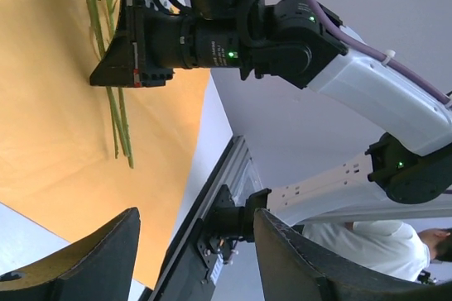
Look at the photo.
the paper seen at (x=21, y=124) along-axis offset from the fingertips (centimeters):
17.5
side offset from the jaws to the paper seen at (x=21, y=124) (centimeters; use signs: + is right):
-18.5
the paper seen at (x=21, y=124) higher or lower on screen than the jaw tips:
higher
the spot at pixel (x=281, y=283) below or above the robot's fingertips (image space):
below
